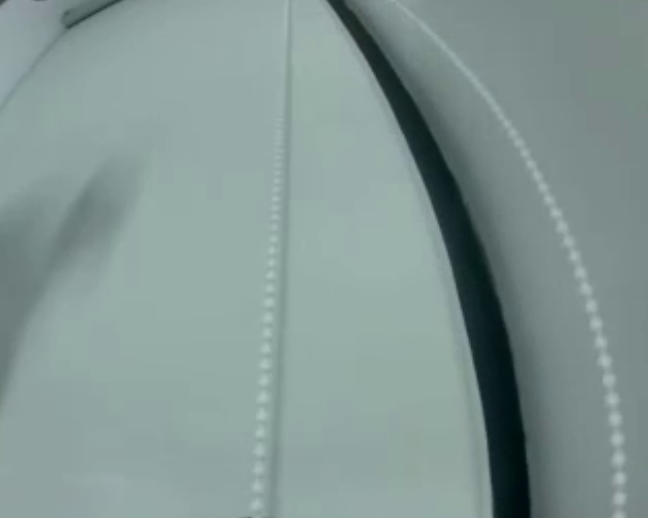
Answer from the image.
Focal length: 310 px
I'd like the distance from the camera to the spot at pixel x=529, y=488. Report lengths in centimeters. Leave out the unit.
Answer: 14.9
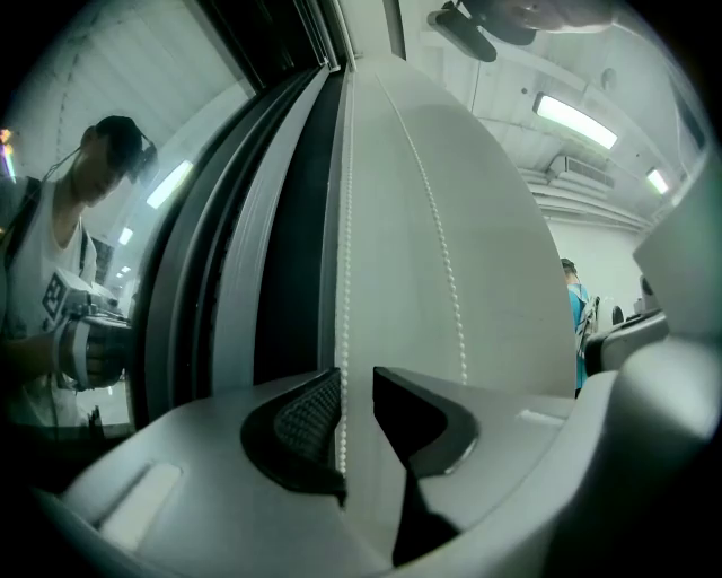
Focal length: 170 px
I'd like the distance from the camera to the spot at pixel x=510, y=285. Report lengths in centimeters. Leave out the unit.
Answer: 12.8
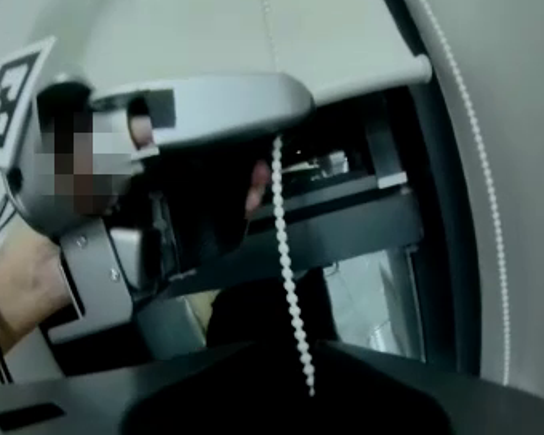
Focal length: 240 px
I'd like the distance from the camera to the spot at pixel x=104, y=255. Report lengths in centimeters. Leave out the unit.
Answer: 10.8
